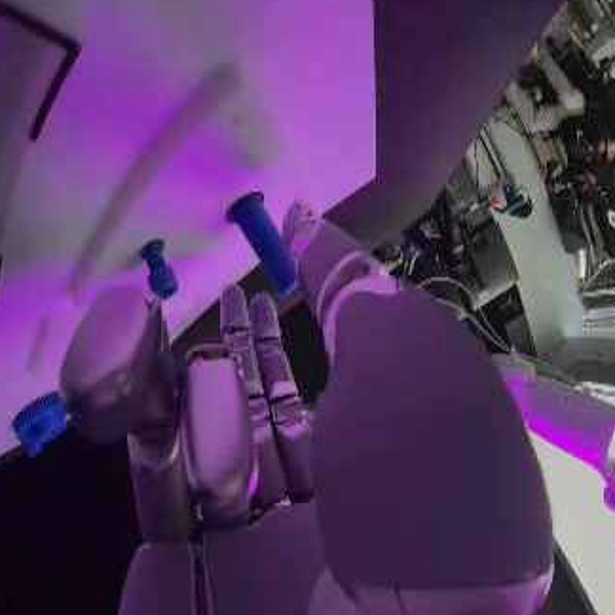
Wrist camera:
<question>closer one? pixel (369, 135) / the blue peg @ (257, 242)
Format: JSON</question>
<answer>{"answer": "blue peg @ (257, 242)"}</answer>
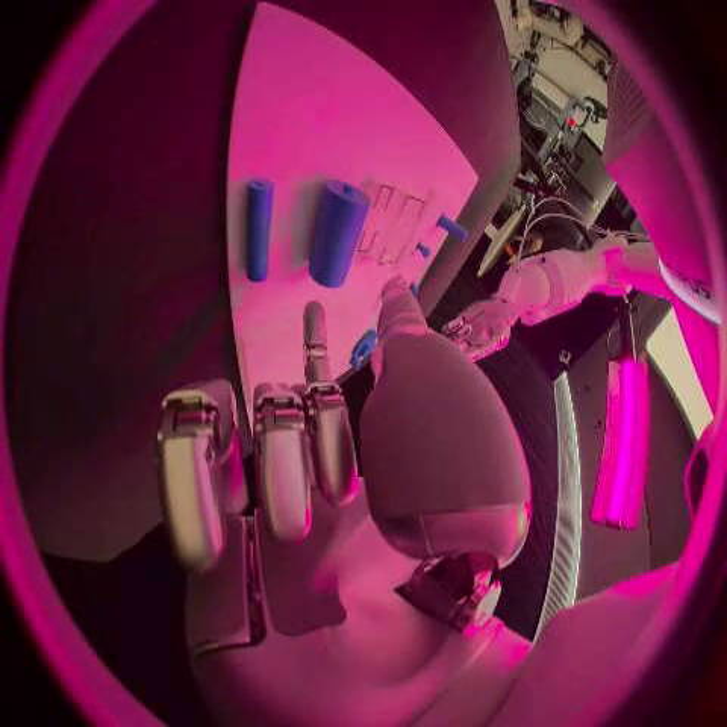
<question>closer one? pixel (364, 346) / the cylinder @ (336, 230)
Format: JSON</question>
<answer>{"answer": "cylinder @ (336, 230)"}</answer>
